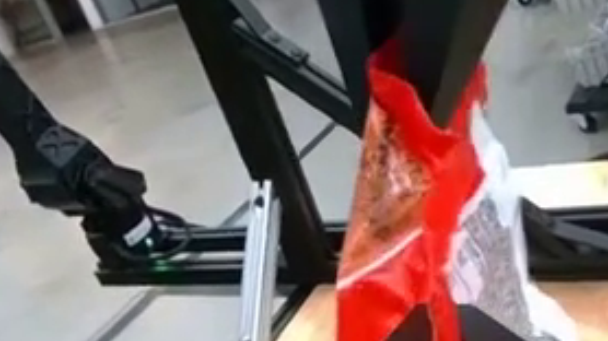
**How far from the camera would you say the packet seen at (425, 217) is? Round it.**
~12 cm

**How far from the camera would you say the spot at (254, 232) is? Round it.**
~59 cm

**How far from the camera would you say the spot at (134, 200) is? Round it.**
~75 cm

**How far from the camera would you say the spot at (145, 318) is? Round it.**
~247 cm

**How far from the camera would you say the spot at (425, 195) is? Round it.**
~12 cm

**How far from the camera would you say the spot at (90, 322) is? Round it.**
~253 cm

